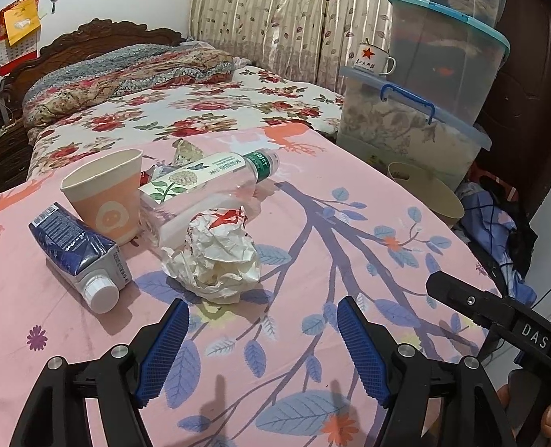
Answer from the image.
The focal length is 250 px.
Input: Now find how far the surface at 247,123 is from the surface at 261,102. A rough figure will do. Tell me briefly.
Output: Roughly 35 cm.
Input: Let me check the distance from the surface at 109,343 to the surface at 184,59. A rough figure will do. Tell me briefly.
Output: Approximately 177 cm.
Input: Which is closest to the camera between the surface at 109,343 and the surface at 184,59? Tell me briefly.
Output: Pretty sure it's the surface at 109,343.
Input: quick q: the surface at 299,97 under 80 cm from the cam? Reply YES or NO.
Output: NO.
